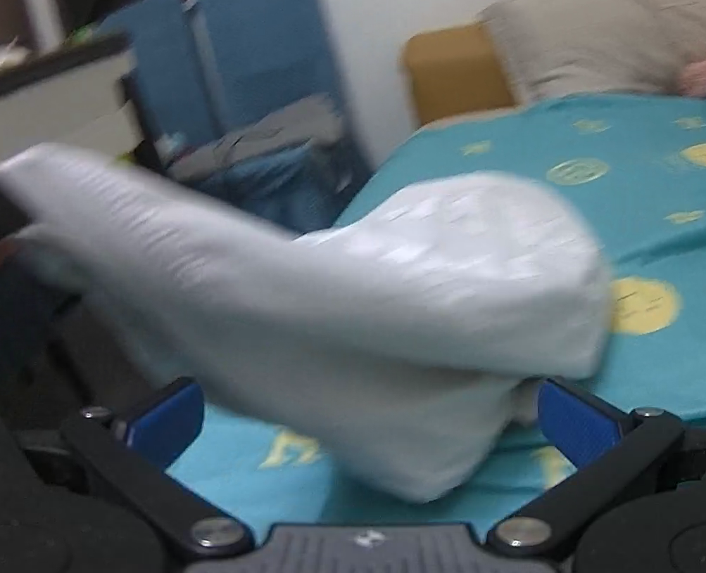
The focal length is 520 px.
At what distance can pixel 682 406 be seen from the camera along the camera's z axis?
0.910 feet

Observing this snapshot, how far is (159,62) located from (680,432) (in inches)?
63.59

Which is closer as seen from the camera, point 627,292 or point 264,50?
point 627,292

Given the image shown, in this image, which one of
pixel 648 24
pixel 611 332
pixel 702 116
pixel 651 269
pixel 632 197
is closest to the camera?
pixel 611 332

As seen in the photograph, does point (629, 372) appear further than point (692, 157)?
No

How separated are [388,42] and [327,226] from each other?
1.730ft

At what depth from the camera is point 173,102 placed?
143.1 cm

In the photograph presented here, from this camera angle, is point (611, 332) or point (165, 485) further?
point (611, 332)

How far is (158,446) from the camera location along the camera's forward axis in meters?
0.101

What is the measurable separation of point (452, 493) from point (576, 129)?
68.2 centimetres

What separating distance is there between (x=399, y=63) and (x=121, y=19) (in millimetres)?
911

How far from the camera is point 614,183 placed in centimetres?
58.2

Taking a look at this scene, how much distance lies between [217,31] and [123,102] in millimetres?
690

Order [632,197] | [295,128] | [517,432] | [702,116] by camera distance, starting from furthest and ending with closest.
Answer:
[295,128] → [702,116] → [632,197] → [517,432]

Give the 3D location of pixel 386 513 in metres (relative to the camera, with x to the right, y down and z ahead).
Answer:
(0.019, 0.133, 0.285)

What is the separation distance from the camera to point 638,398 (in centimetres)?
29.8

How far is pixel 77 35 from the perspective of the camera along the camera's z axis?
157.3 cm

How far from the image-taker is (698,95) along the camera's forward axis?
0.779 meters

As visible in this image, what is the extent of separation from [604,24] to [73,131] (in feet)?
3.191

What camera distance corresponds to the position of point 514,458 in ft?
0.951

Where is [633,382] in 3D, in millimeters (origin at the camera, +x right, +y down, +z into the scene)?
(187, 67, 312)

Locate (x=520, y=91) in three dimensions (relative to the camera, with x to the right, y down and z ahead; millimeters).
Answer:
(340, -397, 977)

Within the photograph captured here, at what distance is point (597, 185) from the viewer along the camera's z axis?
58.7 centimetres
